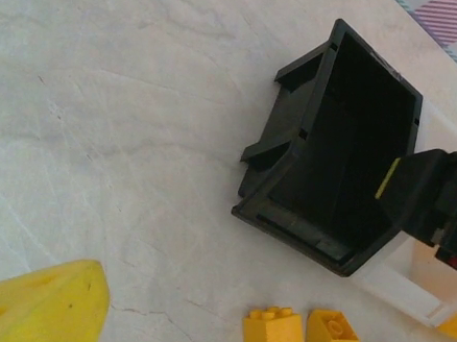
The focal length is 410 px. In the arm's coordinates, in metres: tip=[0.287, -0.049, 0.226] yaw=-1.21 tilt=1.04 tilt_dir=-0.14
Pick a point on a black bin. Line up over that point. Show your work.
Black bin: pixel (344, 118)
Where the gripper would land: (65, 291)
Error right in the image: about 0.238 m
Error up in the image: about 0.173 m
Image right, in the arm's axes = (cos(yaw), sin(yaw)) = (cos(-1.21), sin(-1.21)) = (0.353, -0.936)
Image up, in the arm's axes = (-sin(yaw), cos(yaw)) = (0.936, 0.353)
Move = error right * image right + error up * image up = 0.238 * (0.353, -0.936) + 0.173 * (0.936, 0.353) = (0.246, -0.162) m
Goal = tip + move = (0.287, -0.049) + (0.246, -0.162) = (0.533, -0.211) m
Length of the move = sqrt(0.246^2 + (-0.162)^2) = 0.295 m
Already lined up (within 0.02 m)? 0.295 >= 0.02, so no
